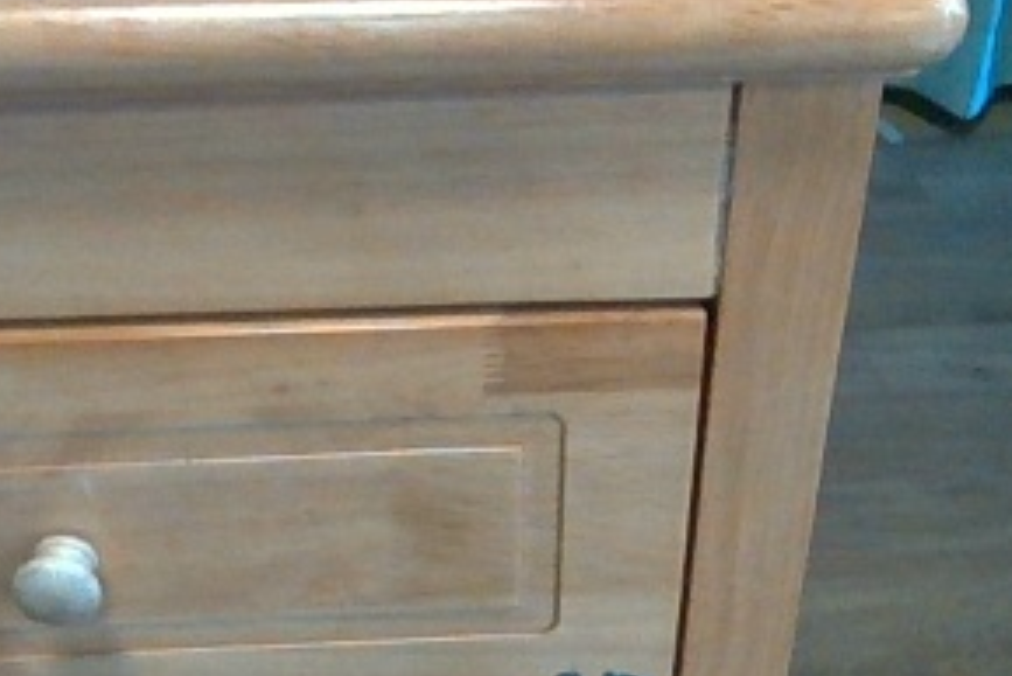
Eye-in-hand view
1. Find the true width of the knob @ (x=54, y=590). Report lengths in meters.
0.024
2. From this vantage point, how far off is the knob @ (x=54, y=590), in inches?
15.4
